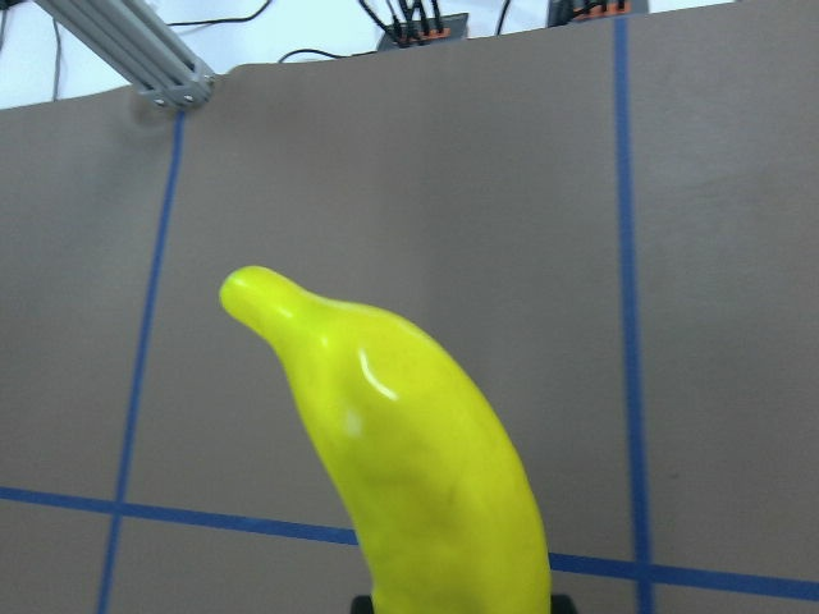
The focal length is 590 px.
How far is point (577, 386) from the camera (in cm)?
39.5
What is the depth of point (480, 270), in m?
0.441
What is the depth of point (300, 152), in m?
0.527
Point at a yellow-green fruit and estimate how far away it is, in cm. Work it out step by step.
Position in the image: (419, 457)
Edge pixels: (329, 473), (483, 396)
Size in the image = √((483 - 329)² + (473 - 396)²) = 172 px
True size ≈ 3.6 cm
Depth = focal length · true size / size in the image = 590 · 3.6 / 172 = 12.3 cm
